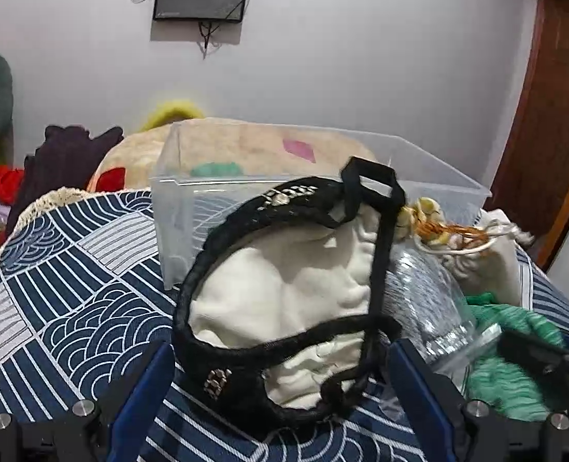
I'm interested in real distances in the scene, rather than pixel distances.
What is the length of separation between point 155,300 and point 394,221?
150mm

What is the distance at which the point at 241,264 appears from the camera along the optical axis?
143mm

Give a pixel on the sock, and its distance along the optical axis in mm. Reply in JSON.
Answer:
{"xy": [509, 374], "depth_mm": 126}

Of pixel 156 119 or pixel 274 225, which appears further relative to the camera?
pixel 156 119

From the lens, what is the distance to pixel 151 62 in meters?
1.226

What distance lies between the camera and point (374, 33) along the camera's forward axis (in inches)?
54.29

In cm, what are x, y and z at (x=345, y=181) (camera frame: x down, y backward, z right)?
(-2.6, -16.0, 3.1)

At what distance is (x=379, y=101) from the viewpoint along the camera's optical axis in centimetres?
159.6

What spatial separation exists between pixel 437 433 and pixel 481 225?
6.85 inches

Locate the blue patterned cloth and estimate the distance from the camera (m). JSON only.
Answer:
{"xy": [72, 306], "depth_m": 0.171}

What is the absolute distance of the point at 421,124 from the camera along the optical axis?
5.652ft

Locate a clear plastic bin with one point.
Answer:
(187, 194)

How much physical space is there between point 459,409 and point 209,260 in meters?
0.115

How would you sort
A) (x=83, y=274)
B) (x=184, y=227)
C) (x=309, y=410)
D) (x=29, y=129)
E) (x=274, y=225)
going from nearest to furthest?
(x=309, y=410) < (x=274, y=225) < (x=184, y=227) < (x=83, y=274) < (x=29, y=129)

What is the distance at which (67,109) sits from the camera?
1199 millimetres

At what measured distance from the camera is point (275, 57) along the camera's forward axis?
4.468ft

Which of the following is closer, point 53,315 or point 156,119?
point 53,315

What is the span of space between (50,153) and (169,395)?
705 mm

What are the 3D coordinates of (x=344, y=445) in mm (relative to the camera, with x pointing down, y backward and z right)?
(98, -120, 28)

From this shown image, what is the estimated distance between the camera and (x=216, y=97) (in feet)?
4.592
